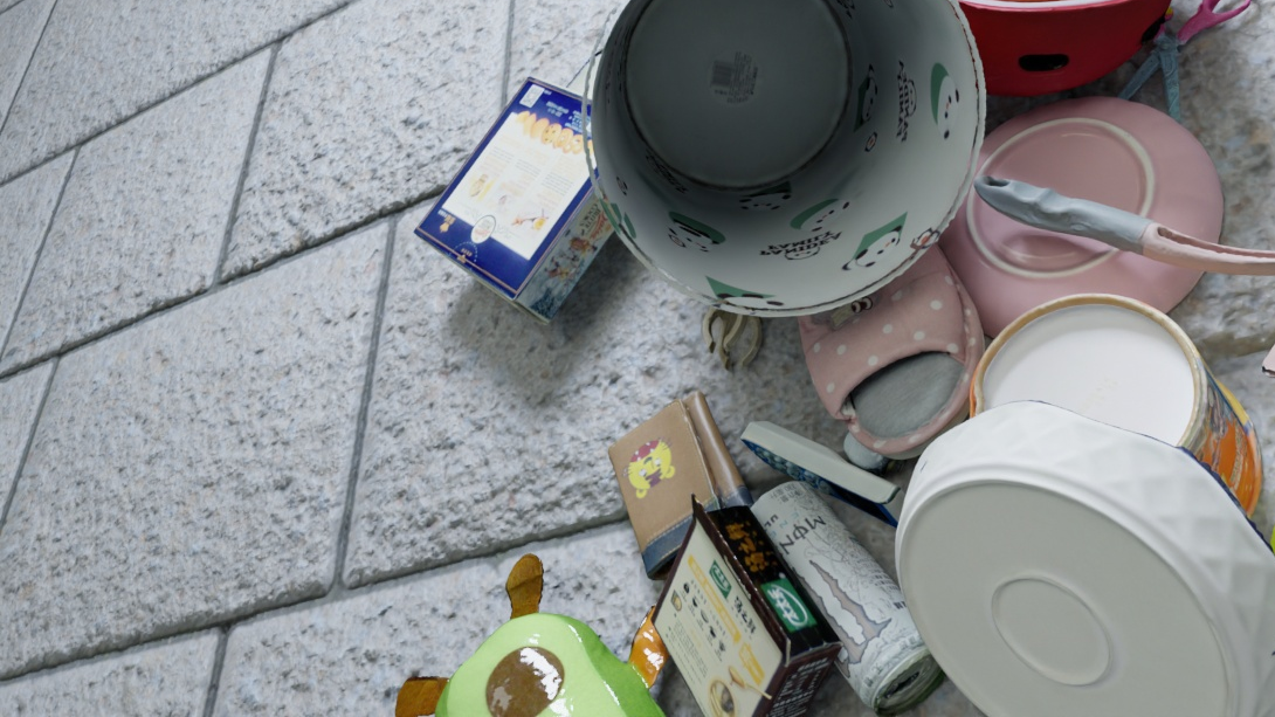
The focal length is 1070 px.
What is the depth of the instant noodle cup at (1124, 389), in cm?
59.4
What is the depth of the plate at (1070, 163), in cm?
71.3
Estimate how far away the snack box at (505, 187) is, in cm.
92.0
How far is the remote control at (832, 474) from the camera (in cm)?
70.0
